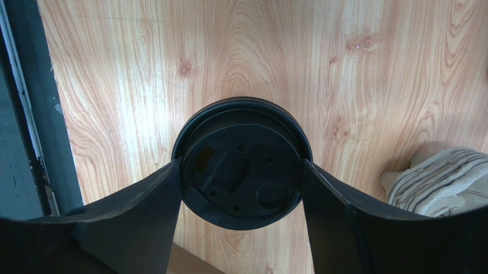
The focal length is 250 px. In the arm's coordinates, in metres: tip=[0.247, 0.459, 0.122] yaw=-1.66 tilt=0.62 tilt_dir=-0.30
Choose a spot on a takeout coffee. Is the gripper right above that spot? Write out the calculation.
Takeout coffee: pixel (240, 142)
Spot straight below the gripper: (239, 164)
Error right in the image ≈ 0.000 m
Error up in the image ≈ 0.016 m
Image right, in the arm's axes = (cos(yaw), sin(yaw)) = (cos(-1.66), sin(-1.66)) = (-0.089, -0.996)
Image up, in the arm's axes = (-sin(yaw), cos(yaw)) = (0.996, -0.089)
Move = error right × image right + error up × image up = 0.000 × (-0.089, -0.996) + 0.016 × (0.996, -0.089) = (0.016, -0.001) m
Target = tip + move = (0.247, 0.459) + (0.016, -0.001) = (0.263, 0.458) m
Length of the move = √(0.016² + (-0.001)²) = 0.016 m
Lined up (within 0.02 m)? 0.016 < 0.02, so yes
